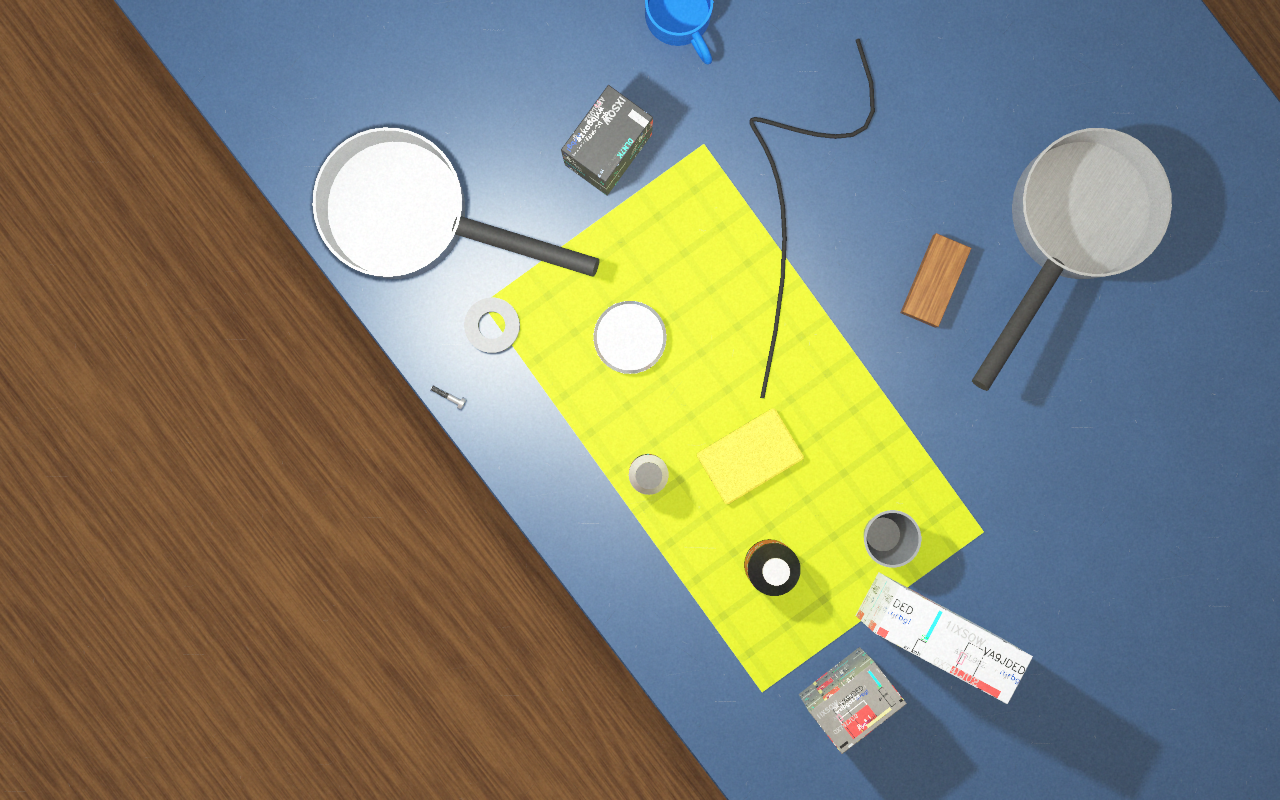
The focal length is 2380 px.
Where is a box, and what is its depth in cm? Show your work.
Location: (607, 140)
Edge pixels: (581, 176), (634, 104)
Size in pixels = sqrt((634 - 581)^2 + (176 - 104)^2) = 89 px
Physical size: about 10.4 cm
Depth = focal length * physical size / size in pixels = 2380 * 10.4 / 89 = 278.1 cm
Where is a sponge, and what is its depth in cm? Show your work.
Location: (749, 456)
Edge pixels: (710, 479), (788, 432)
Size in pixels = sqrt((788 - 710)^2 + (479 - 432)^2) = 91 px
Physical size: about 10.6 cm
Depth = focal length * physical size / size in pixels = 2380 * 10.6 / 91 = 277.2 cm
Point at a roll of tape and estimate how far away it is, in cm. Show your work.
Location: (479, 313)
Edge pixels: (464, 325), (519, 325)
Size in pixels = 519 - 464 = 55 px
Physical size: about 6.4 cm
Depth = focal length * physical size / size in pixels = 2380 * 6.4 / 55 = 276.9 cm
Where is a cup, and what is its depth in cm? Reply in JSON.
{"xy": [892, 538], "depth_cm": 279.5}
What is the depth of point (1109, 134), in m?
2.728
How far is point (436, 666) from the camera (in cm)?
352.9
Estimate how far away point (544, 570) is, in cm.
353.0
